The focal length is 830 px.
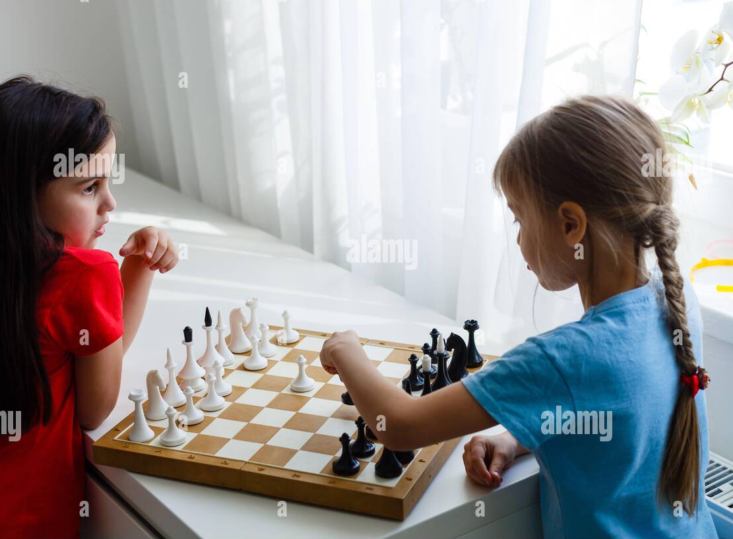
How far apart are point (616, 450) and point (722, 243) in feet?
2.57

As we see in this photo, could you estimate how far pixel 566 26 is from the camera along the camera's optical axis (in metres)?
1.38

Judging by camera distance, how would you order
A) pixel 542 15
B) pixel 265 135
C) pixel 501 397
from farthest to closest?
1. pixel 265 135
2. pixel 542 15
3. pixel 501 397

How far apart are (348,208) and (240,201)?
565 mm

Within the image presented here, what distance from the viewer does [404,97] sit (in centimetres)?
170

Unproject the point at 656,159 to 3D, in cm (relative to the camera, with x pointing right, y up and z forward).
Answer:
(35, 13, 101)

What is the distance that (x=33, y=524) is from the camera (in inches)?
47.4

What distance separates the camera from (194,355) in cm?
143

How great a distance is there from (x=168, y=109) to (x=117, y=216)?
19.9 inches

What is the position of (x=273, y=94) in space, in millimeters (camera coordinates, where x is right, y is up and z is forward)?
(-242, 457, 2184)

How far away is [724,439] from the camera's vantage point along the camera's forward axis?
141cm

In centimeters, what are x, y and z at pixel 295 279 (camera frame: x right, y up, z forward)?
(-16, -2, 188)

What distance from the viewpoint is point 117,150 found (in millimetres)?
3070

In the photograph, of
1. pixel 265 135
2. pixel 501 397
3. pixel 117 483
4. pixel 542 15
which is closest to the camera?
pixel 501 397

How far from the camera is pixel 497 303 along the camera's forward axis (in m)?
1.57

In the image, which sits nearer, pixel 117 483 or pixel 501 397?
pixel 501 397

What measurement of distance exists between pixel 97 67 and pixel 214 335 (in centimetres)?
177

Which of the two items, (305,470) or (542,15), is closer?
(305,470)

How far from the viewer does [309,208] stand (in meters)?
2.19

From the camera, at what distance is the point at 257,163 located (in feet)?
7.67

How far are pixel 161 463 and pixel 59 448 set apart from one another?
7.8 inches

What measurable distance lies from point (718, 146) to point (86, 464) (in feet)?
4.26
